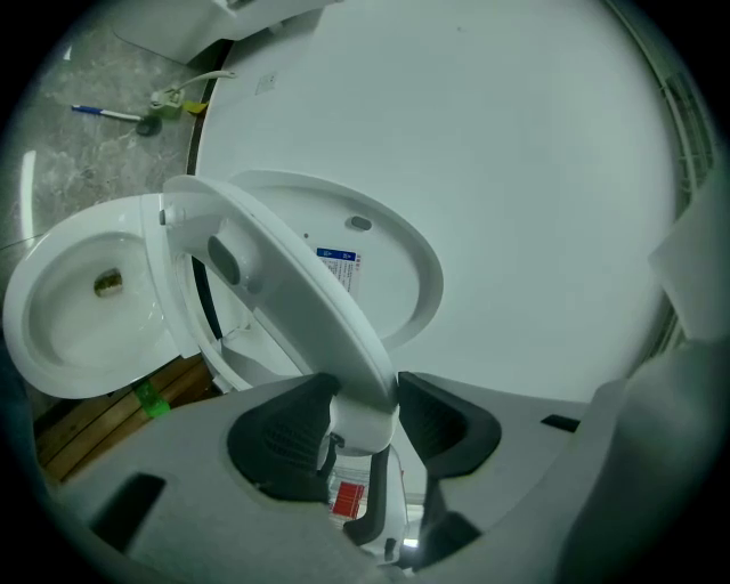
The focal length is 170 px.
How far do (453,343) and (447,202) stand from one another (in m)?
0.356

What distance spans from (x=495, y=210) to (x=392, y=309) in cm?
33.1

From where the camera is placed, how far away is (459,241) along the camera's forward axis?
1.133ft

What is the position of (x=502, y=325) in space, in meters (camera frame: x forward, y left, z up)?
(0.394, -0.378, -0.099)

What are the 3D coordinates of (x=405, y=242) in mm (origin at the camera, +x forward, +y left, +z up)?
(330, -81, 94)

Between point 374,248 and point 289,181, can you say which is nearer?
point 289,181

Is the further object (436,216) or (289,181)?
(436,216)

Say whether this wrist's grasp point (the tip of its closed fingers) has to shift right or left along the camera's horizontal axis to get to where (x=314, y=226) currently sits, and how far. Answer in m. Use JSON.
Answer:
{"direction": "left", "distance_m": 0.106}

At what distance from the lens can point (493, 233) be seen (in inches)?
12.94

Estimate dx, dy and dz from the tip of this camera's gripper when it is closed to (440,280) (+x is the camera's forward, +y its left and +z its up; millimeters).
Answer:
(224, -148, 73)

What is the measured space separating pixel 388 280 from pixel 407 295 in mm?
61

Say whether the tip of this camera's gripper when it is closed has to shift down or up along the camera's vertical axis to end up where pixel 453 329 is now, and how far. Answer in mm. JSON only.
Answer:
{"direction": "down", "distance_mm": 50}

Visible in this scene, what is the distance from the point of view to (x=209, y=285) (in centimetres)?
30.1

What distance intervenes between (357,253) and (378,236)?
0.053m

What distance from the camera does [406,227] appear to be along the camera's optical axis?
11.68 inches

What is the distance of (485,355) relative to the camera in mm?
430

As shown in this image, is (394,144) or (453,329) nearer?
(394,144)

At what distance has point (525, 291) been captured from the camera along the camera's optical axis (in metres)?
0.354

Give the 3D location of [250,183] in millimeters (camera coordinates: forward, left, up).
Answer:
(253, 211, 197)

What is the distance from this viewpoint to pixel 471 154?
28.6 centimetres

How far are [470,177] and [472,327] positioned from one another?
36.7 centimetres

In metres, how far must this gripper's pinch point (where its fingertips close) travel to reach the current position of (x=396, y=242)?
0.272

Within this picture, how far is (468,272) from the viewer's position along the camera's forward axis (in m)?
0.364

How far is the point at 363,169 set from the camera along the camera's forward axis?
31.1 centimetres

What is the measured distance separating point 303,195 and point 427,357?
48.9 centimetres
